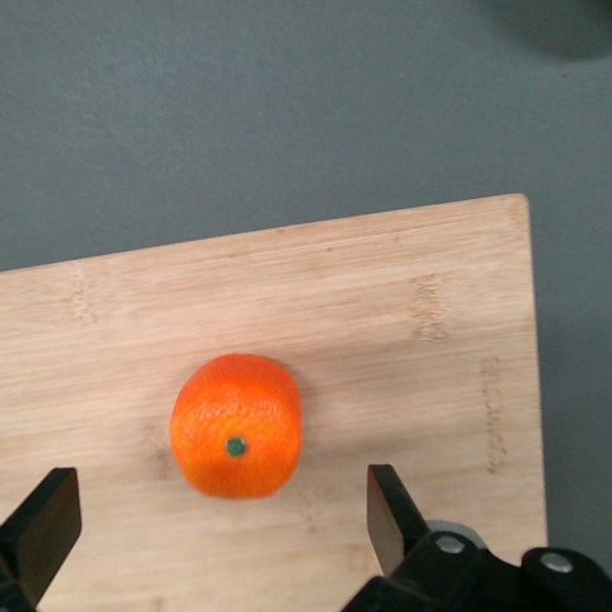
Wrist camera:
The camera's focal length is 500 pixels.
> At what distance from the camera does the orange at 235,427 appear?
21.9 cm.
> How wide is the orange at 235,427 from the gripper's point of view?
6.1 cm.
